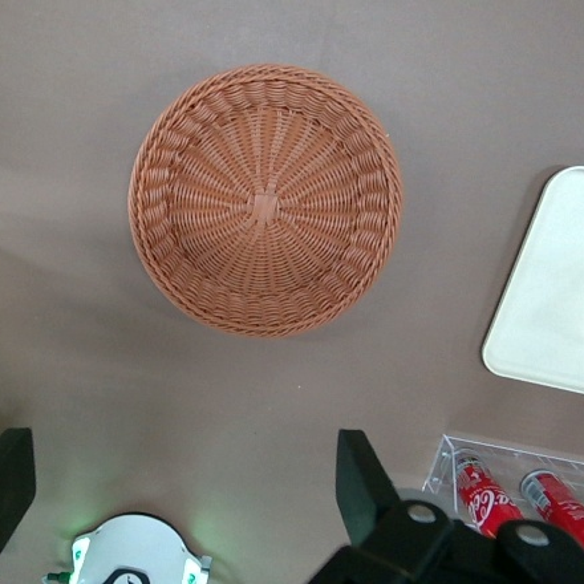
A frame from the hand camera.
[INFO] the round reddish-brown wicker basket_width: 0.287 m
